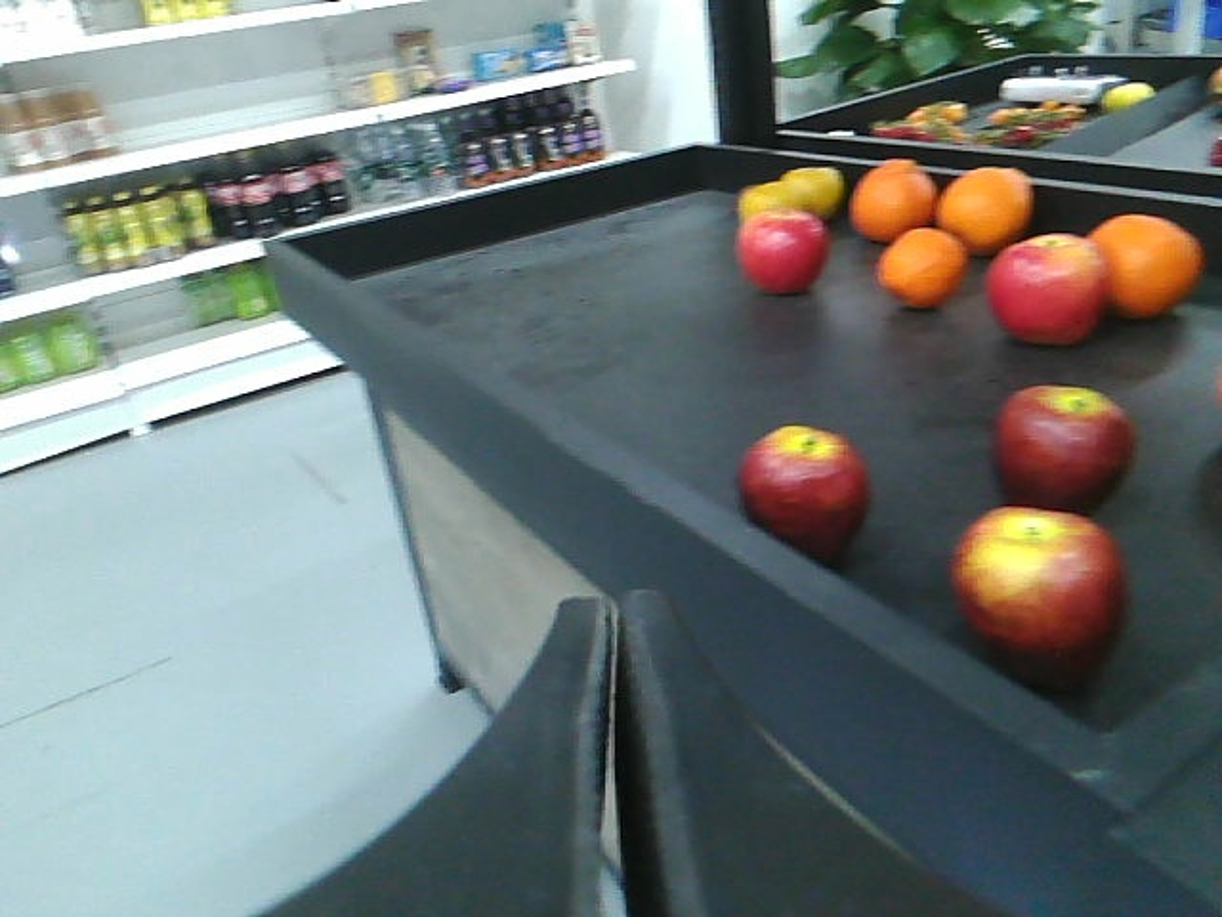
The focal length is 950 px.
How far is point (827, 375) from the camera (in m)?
0.844
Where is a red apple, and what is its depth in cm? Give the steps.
Location: (1045, 281)
Endpoints: (1046, 235), (1046, 342)
Size in the image = 342 - 235 = 107 px
True size ~ 9.3 cm
Depth = focal length * true size / size in the image = 950 * 9.3 / 107 = 82.6 cm
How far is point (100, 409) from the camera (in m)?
2.644
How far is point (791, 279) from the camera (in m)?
1.024
